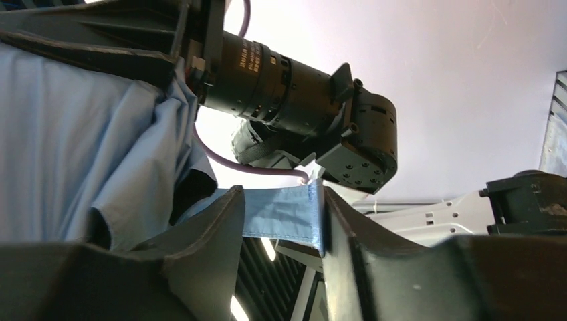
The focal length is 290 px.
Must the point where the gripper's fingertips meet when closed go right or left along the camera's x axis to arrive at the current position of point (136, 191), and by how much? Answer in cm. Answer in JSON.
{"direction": "left", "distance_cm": 4.9}

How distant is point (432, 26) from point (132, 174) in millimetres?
551

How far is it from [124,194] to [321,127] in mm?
161

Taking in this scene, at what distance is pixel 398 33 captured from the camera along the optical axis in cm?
51.3

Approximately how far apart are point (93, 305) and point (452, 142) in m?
0.685

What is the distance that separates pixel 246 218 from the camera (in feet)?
0.487

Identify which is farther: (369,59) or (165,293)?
(369,59)

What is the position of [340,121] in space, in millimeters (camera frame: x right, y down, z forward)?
(48, -30, 230)

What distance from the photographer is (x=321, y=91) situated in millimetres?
220

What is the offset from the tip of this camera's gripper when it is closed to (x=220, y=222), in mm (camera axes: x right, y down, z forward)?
(-15, 4, -51)

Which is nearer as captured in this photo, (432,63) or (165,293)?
(165,293)

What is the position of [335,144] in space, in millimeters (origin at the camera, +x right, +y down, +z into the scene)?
(42, -11, 223)

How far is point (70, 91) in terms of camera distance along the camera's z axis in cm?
12.0

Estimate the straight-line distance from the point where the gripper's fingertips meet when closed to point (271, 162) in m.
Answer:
0.129

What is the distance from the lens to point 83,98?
4.76 inches

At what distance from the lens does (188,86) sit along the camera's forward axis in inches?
6.26

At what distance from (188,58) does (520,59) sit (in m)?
0.574

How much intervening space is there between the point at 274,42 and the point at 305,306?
433.3 cm

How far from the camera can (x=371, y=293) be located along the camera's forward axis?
2.44 inches

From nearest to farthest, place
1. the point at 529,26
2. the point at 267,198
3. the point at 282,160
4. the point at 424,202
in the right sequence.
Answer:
1. the point at 267,198
2. the point at 282,160
3. the point at 529,26
4. the point at 424,202

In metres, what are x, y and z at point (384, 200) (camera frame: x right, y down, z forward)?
(0.269, 0.108, 0.745)

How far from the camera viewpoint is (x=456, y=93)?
0.543 meters

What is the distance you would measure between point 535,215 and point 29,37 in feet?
1.339

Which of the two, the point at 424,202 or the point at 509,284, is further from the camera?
the point at 424,202

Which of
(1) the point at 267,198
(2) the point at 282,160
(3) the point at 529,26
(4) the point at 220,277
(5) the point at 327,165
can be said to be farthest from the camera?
(3) the point at 529,26

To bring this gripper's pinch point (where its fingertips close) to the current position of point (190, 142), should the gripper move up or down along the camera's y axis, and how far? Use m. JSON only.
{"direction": "up", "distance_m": 0.027}

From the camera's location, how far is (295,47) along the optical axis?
23.08 inches
